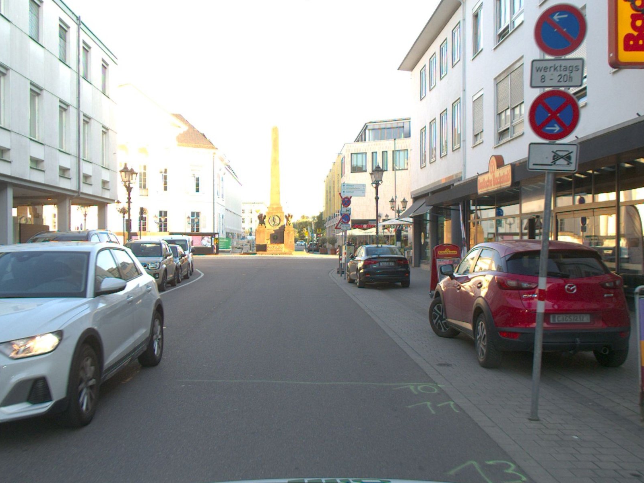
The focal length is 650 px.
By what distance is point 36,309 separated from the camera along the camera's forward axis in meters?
5.40

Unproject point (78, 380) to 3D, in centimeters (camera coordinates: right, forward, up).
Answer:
(-196, 520, -107)

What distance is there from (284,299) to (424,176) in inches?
761

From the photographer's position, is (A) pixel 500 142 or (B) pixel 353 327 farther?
(A) pixel 500 142

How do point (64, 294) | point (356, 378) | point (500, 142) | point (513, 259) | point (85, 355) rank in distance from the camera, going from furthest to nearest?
1. point (500, 142)
2. point (513, 259)
3. point (356, 378)
4. point (64, 294)
5. point (85, 355)

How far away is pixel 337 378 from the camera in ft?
24.1

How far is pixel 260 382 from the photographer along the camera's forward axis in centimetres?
713

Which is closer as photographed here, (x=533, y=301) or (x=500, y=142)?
(x=533, y=301)

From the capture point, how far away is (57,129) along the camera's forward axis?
27.8 meters

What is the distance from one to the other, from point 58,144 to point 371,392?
2505 centimetres

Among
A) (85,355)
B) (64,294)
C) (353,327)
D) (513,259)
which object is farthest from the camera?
(353,327)

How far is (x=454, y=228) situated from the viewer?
29046mm

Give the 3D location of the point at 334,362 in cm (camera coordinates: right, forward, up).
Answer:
(16, 831, -148)

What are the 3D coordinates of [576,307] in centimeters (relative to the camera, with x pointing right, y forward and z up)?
(274, 709, -68)

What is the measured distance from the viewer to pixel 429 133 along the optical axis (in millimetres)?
33461

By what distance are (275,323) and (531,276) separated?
5.65 m

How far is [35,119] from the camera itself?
87.0ft

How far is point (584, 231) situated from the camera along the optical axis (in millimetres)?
17574

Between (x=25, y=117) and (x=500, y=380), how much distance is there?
22.4 metres

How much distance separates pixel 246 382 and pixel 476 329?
3.39m

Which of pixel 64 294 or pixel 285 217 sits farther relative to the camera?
pixel 285 217

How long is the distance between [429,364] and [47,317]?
4.82 m

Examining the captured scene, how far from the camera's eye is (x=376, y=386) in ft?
23.2
